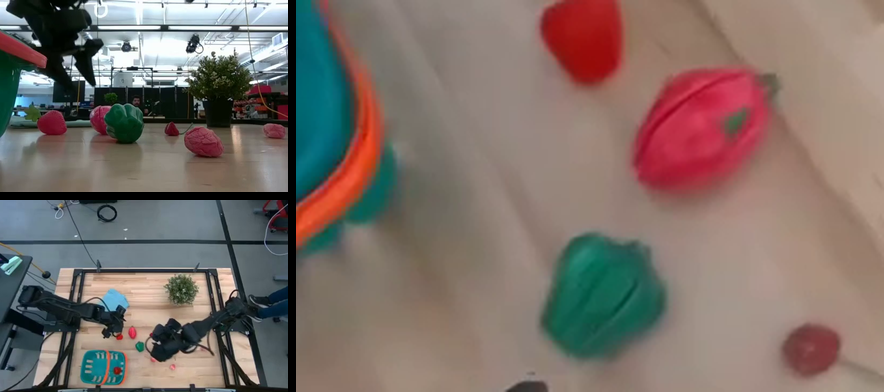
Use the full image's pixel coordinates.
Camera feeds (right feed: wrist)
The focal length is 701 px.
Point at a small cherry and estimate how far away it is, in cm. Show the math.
Position in the image: (814, 348)
Edges: (790, 370), (832, 328)
Span in pixels = sqrt((832 - 790)^2 + (370 - 328)^2) = 59 px
Actual span: about 2.6 cm
Depth = focal length * actual span / span in pixels = 701 * 2.6 / 59 = 30.9 cm
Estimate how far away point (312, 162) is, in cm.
26.6
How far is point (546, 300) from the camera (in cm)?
30.6
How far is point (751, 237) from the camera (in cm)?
33.6
